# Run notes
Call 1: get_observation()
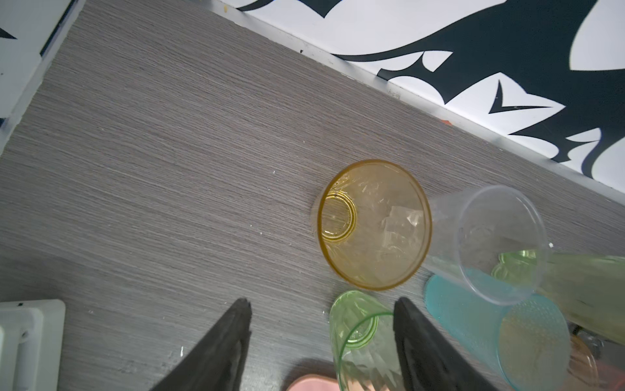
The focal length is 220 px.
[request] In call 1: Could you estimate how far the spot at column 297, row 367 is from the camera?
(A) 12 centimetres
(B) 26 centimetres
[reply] (B) 26 centimetres
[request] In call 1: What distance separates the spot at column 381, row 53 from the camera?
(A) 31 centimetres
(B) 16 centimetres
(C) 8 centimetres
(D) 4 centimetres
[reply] (A) 31 centimetres
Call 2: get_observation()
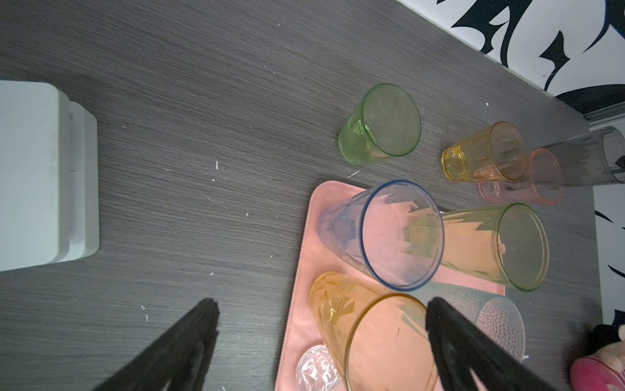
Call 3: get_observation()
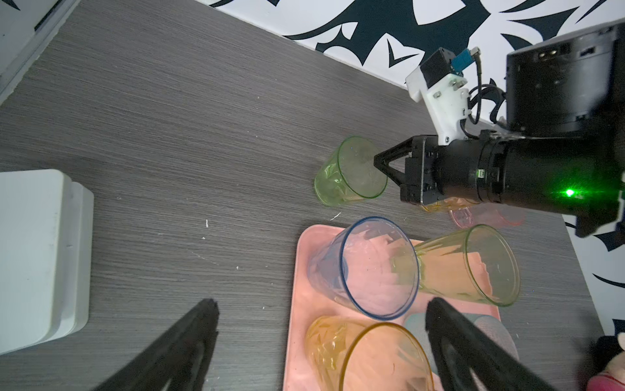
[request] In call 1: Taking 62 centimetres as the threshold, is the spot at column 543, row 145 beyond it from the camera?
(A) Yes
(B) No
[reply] (B) No
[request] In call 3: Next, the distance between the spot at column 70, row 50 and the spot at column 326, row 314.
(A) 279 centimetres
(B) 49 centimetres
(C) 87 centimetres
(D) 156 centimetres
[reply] (B) 49 centimetres
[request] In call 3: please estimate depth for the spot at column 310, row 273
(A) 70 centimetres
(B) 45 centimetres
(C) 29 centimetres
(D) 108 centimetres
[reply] (C) 29 centimetres
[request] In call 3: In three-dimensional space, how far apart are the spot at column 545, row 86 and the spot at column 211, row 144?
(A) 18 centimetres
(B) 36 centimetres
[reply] (B) 36 centimetres
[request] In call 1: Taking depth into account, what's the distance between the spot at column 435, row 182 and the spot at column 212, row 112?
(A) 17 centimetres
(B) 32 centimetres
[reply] (B) 32 centimetres
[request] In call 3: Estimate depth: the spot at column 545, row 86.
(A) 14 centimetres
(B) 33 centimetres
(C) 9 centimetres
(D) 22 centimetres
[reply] (A) 14 centimetres
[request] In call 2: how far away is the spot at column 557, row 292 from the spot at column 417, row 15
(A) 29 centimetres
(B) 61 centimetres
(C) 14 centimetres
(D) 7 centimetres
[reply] (B) 61 centimetres
